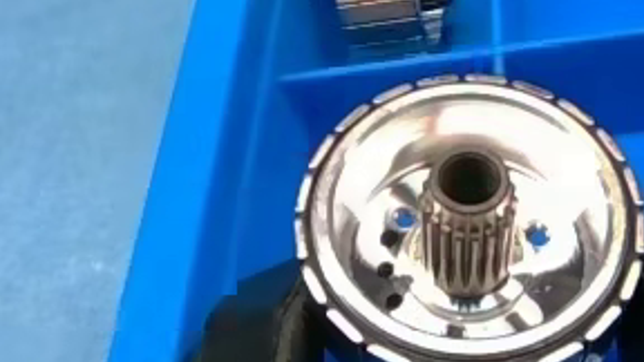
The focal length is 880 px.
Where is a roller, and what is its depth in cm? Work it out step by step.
Position in the image: (470, 253)
Edges: (316, 305), (640, 197)
Apparent size = √((640 − 316)² + (305 − 197)²) = 342 px
Physical size ≈ 3.6 cm
Distance from the camera = focal length × physical size ÷ apparent size = 880 × 3.6 ÷ 342 = 9.3 cm
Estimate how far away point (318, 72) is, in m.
0.194
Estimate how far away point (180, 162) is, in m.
0.168
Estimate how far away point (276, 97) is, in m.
0.193
